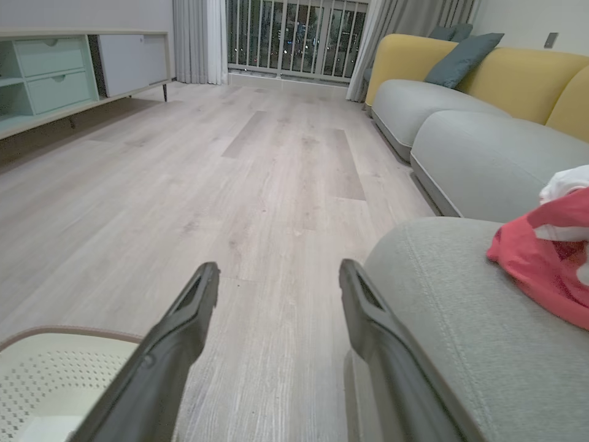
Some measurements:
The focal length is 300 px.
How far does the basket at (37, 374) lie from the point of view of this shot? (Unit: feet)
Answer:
It's roughly 1.5 feet from the lens.
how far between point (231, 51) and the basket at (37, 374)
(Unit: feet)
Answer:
14.2 feet
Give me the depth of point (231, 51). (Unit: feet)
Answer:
13.0 feet.
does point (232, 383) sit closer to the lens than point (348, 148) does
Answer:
Yes.
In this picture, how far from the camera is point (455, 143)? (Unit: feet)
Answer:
Roughly 4.1 feet.
